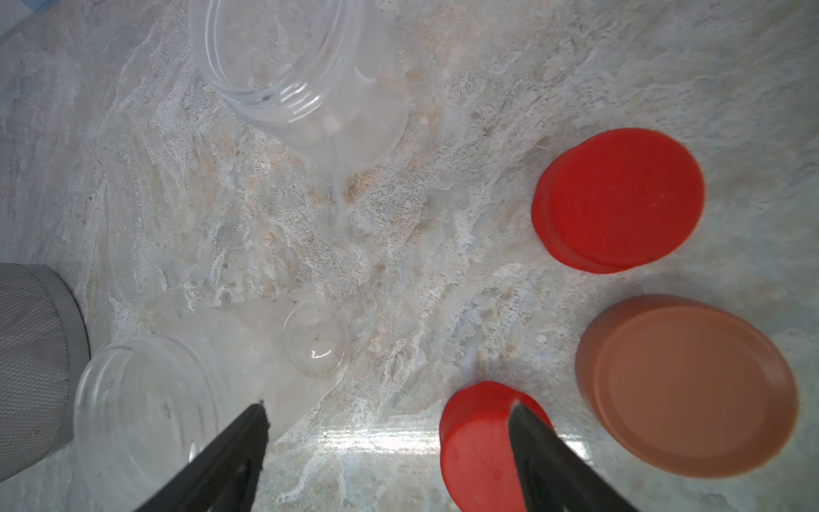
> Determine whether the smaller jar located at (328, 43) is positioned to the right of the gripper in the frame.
nope
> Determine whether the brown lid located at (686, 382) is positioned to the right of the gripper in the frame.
yep
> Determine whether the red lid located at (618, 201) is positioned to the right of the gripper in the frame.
yep
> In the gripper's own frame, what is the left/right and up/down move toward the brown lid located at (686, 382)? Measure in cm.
right 14.6 cm and down 2.8 cm
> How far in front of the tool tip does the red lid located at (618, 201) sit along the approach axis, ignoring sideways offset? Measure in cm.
7.7 cm
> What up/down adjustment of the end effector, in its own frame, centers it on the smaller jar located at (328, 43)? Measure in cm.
up 10.8 cm
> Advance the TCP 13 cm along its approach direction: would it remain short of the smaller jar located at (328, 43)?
nope
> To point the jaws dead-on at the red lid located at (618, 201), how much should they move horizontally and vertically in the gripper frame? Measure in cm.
right 11.2 cm and up 4.7 cm
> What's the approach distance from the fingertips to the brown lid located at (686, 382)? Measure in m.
0.039 m
